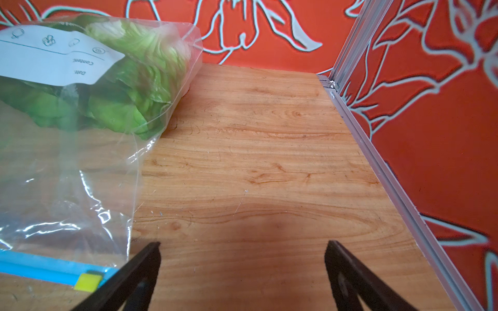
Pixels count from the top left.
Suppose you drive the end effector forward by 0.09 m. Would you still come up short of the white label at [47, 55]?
yes
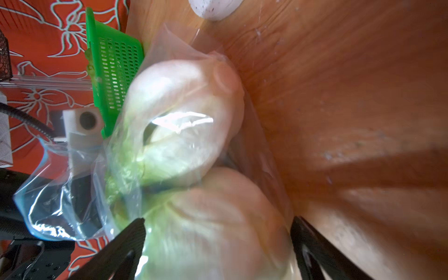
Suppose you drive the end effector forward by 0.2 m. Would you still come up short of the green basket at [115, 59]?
yes
